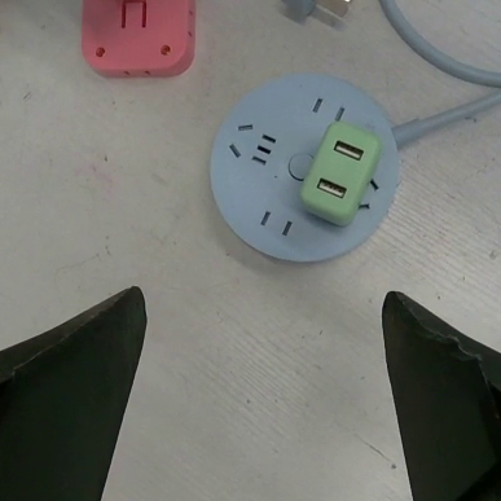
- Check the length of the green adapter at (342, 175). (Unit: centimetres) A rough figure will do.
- Taking its longest dimension, the green adapter at (342, 175) measures about 4 cm.
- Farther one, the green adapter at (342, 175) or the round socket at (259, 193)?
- Given the green adapter at (342, 175) and the round socket at (259, 193), the farther one from the lens is the round socket.
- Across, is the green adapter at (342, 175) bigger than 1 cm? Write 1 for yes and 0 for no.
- 1
